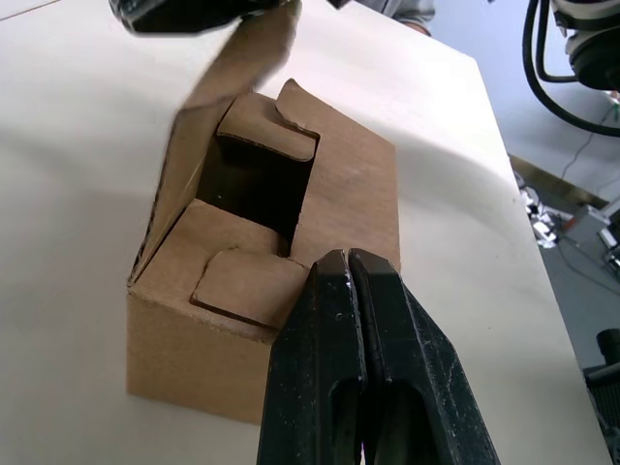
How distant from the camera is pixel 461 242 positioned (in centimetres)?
22.4

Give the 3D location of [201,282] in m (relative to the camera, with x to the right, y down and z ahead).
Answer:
(-0.024, 0.012, 0.083)

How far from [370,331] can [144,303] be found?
0.157 ft

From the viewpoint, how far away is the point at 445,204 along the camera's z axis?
0.248 meters

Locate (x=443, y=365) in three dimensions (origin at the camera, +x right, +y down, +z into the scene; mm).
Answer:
(21, 21, 60)

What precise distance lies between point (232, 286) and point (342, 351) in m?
0.034

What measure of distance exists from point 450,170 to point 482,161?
53mm

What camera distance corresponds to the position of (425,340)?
6.3 cm

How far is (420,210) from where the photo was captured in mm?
234

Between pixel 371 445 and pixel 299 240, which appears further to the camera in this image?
pixel 299 240

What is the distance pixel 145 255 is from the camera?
83 mm

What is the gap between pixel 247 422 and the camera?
0.113m

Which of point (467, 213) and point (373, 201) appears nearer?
point (373, 201)

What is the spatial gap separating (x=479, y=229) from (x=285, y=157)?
16.5cm

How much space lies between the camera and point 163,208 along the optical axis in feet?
0.294

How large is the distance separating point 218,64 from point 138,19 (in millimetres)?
21

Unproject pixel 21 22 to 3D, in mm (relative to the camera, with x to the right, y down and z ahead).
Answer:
(-172, -122, 226)

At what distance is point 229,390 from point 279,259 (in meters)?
0.038

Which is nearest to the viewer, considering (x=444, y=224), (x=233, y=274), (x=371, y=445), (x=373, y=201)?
(x=371, y=445)

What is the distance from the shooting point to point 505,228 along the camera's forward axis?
0.253 m

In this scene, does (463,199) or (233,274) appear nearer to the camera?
(233,274)

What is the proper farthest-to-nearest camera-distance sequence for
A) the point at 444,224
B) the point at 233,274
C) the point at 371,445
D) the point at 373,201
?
the point at 444,224 → the point at 373,201 → the point at 233,274 → the point at 371,445

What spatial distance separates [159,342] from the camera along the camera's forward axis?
0.293ft
